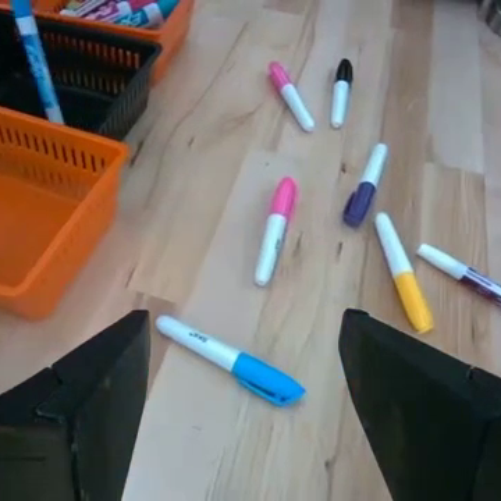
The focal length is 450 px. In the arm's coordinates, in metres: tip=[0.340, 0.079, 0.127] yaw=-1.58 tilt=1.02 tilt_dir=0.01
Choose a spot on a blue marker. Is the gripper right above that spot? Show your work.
Blue marker: pixel (29, 32)
Where the gripper would land: (240, 471)
Offset right in the image ≈ -0.120 m
Offset up in the image ≈ 0.225 m
Image right, in the arm's axes = (cos(yaw), sin(yaw)) = (cos(-1.58), sin(-1.58)) = (-0.009, -1.000)
Image up, in the arm's axes = (-sin(yaw), cos(yaw)) = (1.000, -0.009)
Move = offset right × image right + offset up × image up = -0.120 × (-0.009, -1.000) + 0.225 × (1.000, -0.009) = (0.226, 0.118) m
New position = tip + move = (0.340, 0.079) + (0.226, 0.118) = (0.566, 0.197) m
Length of the move = √(0.226² + 0.118²) = 0.255 m
Lined up (within 0.02 m)? 0.255 ≥ 0.02, so no
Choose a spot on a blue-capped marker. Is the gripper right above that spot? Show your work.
Blue-capped marker: pixel (265, 380)
Where the gripper would land: (240, 471)
Offset right in the image ≈ 0.014 m
Offset up in the image ≈ 0.040 m
Image right, in the arm's axes = (cos(yaw), sin(yaw)) = (cos(-1.58), sin(-1.58)) = (-0.009, -1.000)
Image up, in the arm's axes = (-sin(yaw), cos(yaw)) = (1.000, -0.009)
Move = offset right × image right + offset up × image up = 0.014 × (-0.009, -1.000) + 0.040 × (1.000, -0.009) = (0.040, -0.014) m
New position = tip + move = (0.340, 0.079) + (0.040, -0.014) = (0.380, 0.065) m
Length of the move = √(0.040² + (-0.014)²) = 0.042 m
Lined up (within 0.02 m)? 0.042 ≥ 0.02, so no
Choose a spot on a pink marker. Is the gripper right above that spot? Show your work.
Pink marker: pixel (285, 189)
Where the gripper would land: (240, 471)
Offset right in the image ≈ 0.038 m
Offset up in the image ≈ 0.174 m
Image right, in the arm's axes = (cos(yaw), sin(yaw)) = (cos(-1.58), sin(-1.58)) = (-0.009, -1.000)
Image up, in the arm's axes = (-sin(yaw), cos(yaw)) = (1.000, -0.009)
Move = offset right × image right + offset up × image up = 0.038 × (-0.009, -1.000) + 0.174 × (1.000, -0.009) = (0.174, -0.040) m
New position = tip + move = (0.340, 0.079) + (0.174, -0.040) = (0.514, 0.039) m
Length of the move = √(0.174² + (-0.040)²) = 0.179 m
Lined up (within 0.02 m)? 0.179 ≥ 0.02, so no
